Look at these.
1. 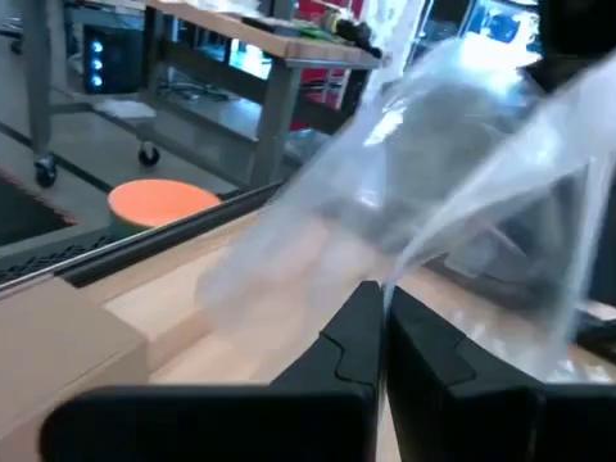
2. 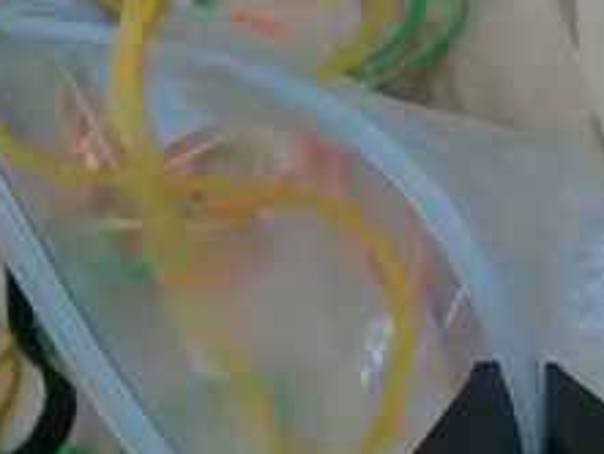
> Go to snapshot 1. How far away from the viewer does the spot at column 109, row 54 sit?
312.3 centimetres or so.
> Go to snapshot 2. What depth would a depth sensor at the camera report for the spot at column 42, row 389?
The spot at column 42, row 389 sits about 26.1 centimetres away.
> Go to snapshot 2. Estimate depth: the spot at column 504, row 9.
The spot at column 504, row 9 sits about 26.1 centimetres away.
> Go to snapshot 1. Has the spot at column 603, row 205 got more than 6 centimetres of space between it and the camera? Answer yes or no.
Yes.
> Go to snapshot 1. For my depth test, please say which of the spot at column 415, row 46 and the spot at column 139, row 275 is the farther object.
The spot at column 415, row 46 is further.
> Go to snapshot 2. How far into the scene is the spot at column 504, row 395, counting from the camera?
Roughly 9.1 centimetres.
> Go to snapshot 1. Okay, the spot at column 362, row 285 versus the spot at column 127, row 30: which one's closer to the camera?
That would be the spot at column 362, row 285.
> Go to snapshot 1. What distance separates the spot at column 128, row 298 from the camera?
Close to 41.8 centimetres.
